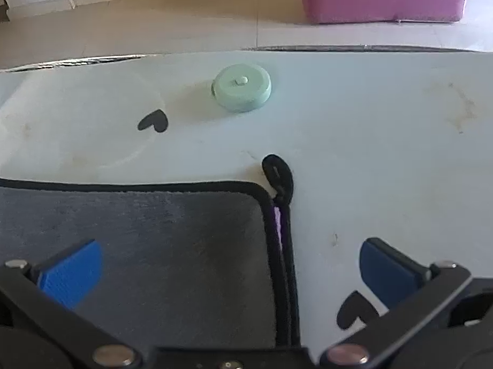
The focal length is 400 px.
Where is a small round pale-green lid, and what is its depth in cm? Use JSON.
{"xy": [241, 86], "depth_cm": 33.4}
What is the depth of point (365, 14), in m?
1.548
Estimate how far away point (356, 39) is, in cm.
151.5
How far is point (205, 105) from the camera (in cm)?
34.2
